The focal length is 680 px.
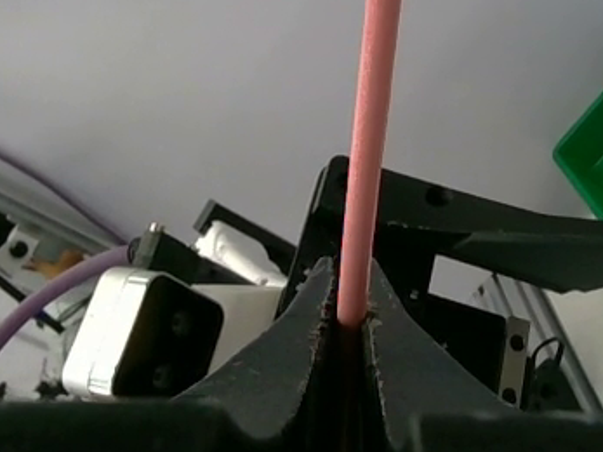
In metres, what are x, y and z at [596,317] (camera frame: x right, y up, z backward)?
(0.339, -0.105, -0.763)

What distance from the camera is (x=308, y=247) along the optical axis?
0.247 meters

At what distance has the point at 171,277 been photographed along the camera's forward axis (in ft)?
0.749

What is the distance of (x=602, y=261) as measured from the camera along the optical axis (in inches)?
8.06

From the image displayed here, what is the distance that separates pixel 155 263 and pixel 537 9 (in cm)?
69.9

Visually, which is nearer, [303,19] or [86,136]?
[303,19]

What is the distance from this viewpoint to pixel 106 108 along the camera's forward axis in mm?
859

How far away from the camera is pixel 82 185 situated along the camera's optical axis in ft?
3.008

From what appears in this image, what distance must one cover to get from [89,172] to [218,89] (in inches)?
8.16

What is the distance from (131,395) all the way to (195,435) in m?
0.192

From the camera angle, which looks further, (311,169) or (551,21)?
(311,169)

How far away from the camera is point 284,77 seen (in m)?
0.835

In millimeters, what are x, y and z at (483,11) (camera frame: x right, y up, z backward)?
(220, 259, -788)

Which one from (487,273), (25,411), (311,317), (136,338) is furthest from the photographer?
(487,273)

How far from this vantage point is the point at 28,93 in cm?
84.9

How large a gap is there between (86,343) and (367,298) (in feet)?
0.452

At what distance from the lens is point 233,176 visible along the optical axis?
35.78 inches

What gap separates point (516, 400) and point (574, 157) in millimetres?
692

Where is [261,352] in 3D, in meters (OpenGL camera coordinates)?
(-0.005, -0.017, -0.094)

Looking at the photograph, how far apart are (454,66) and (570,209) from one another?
280mm

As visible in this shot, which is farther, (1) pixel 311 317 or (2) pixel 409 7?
(2) pixel 409 7

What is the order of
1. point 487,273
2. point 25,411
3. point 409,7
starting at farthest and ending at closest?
point 487,273 > point 409,7 > point 25,411

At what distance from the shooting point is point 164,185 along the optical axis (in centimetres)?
91.6
